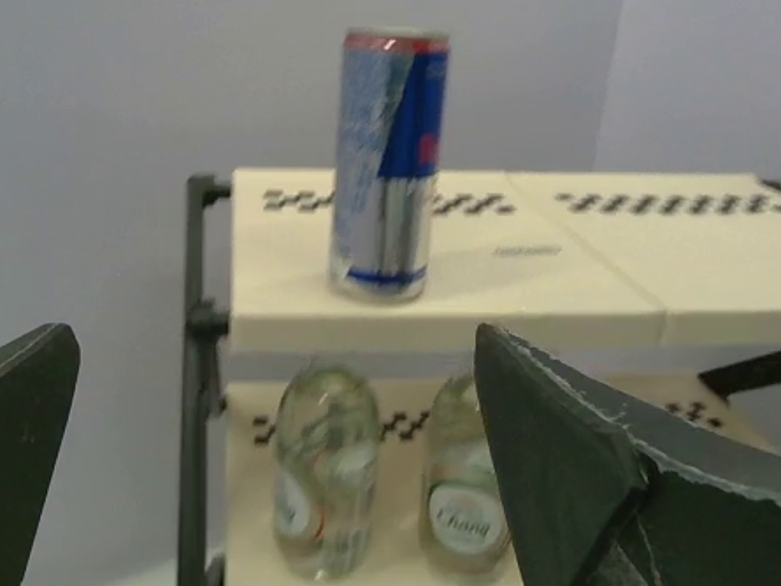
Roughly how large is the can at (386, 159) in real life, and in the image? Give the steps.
True span ≈ 13.3 cm
Edge pixels: (375, 297), (397, 28)
Span in pixels = √((397 − 375)² + (297 − 28)²) = 270 px
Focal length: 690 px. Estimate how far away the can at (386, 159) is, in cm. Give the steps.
Depth = focal length × true span ÷ span in pixels = 690 × 13.3 ÷ 270 = 34.0 cm
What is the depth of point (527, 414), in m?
0.11
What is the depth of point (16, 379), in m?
0.12
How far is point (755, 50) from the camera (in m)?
0.67
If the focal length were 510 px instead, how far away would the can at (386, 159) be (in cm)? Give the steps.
Depth = focal length × true span ÷ span in pixels = 510 × 13.3 ÷ 270 = 25.1 cm
